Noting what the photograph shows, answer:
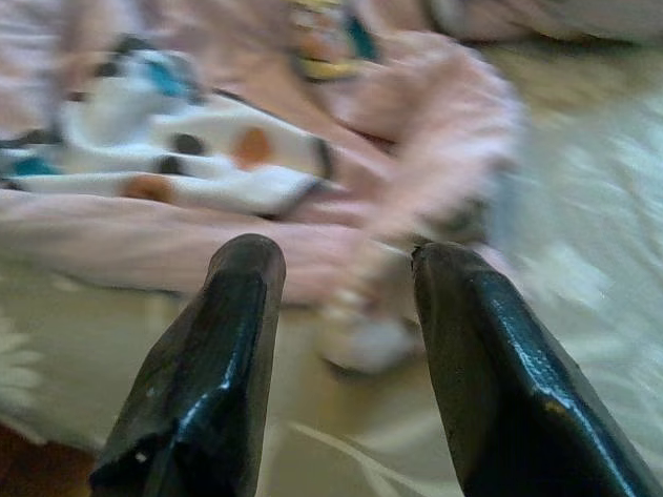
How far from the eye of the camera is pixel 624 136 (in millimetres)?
328

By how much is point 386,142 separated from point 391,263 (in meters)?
0.105

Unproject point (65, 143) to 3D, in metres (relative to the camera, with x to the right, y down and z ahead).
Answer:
(-0.159, -0.063, 0.246)

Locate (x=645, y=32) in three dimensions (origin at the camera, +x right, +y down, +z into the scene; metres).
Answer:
(0.264, -0.182, 0.352)

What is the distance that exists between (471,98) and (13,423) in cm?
33.1

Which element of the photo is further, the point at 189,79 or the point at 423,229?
the point at 189,79

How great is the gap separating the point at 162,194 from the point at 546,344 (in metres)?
0.214

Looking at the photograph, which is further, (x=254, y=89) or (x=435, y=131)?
(x=254, y=89)

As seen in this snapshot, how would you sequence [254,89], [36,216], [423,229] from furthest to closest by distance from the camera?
[254,89] → [36,216] → [423,229]

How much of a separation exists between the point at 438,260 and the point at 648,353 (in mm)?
223

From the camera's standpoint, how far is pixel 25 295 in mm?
234

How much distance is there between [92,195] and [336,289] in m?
0.145

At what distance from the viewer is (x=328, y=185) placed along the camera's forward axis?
0.246 meters

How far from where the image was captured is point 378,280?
18.5 centimetres

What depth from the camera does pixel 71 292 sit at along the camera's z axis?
0.233 metres

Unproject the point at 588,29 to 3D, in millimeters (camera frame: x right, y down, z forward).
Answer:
(209, -178, 339)

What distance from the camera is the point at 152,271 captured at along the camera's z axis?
22.4cm

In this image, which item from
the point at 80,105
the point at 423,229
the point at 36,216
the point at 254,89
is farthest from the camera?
the point at 254,89

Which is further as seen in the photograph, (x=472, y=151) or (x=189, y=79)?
(x=189, y=79)

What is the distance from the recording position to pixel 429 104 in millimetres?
243

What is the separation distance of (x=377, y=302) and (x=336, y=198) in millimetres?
80

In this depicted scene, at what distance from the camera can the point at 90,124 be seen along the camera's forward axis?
0.819ft

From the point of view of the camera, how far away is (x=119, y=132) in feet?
0.825
